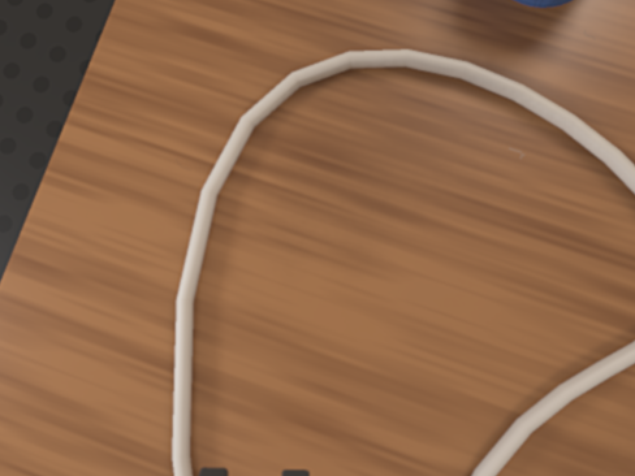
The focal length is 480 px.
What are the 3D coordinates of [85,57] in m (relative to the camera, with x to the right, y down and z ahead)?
(-0.092, -0.071, 0.190)

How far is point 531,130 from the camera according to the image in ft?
0.598

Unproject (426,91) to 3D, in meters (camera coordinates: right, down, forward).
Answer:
(0.041, -0.055, 0.185)

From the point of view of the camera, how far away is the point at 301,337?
17.1cm

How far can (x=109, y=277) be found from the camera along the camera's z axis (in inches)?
6.92

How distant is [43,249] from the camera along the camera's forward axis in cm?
17.8

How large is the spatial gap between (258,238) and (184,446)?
77 mm

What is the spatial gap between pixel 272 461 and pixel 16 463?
9.3 cm

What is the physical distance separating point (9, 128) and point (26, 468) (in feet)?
0.421

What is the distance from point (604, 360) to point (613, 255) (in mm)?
38

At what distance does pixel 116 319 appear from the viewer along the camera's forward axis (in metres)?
0.173

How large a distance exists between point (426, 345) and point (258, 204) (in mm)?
79

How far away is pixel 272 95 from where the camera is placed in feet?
0.589

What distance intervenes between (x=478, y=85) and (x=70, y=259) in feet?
0.541

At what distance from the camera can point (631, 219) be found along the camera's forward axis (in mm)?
176

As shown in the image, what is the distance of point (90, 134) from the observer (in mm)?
185

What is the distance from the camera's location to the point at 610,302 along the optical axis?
0.564 ft

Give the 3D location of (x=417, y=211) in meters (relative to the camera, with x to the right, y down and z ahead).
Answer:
(0.036, -0.010, 0.178)
